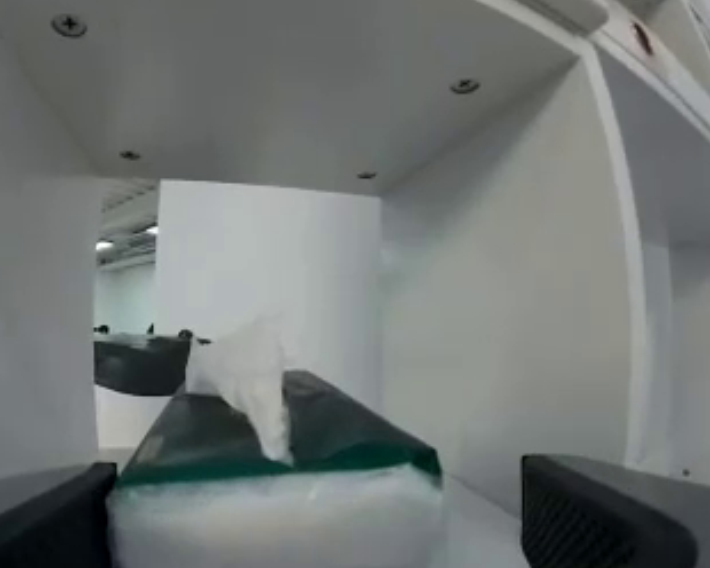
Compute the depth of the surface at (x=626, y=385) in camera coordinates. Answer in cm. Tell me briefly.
Roughly 12.1 centimetres.
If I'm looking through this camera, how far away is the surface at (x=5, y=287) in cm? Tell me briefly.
It's 11.1 centimetres away.
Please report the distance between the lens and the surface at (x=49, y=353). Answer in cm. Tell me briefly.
The surface at (x=49, y=353) sits about 15.2 centimetres away.
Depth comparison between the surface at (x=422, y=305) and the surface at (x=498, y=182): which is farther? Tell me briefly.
The surface at (x=422, y=305) is farther.
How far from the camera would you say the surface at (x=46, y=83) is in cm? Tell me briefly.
It's roughly 11.9 centimetres from the lens.
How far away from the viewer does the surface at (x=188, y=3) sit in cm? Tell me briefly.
The camera is 10.1 centimetres from the surface at (x=188, y=3).
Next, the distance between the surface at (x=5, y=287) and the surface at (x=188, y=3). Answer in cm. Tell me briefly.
Close to 14.4 centimetres.
